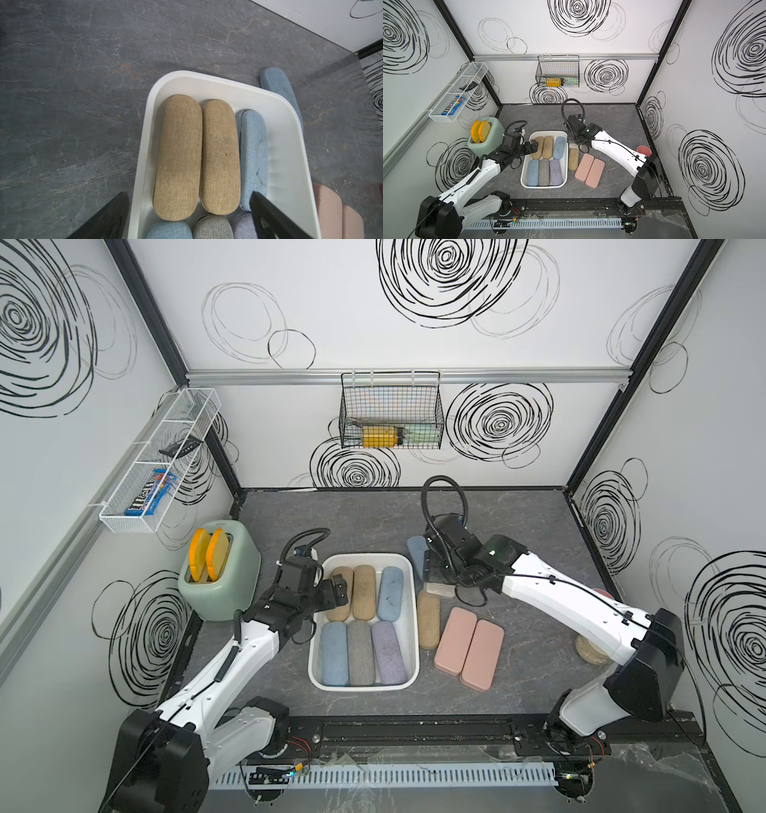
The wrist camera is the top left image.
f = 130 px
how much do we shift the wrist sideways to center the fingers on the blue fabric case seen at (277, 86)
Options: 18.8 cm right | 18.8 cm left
18.8 cm right
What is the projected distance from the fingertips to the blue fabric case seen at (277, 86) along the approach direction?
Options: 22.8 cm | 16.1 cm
22.8 cm
